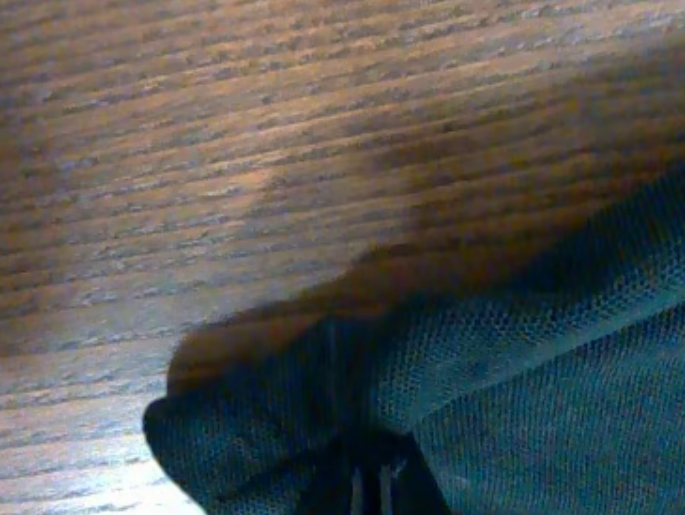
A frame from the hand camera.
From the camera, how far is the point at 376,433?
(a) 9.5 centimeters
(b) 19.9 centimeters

a

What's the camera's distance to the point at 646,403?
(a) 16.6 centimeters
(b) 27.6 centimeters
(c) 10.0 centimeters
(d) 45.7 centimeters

c

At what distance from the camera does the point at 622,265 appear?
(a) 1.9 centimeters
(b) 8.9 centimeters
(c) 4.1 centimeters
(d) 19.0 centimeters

b

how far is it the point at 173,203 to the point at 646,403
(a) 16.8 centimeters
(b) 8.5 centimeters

b

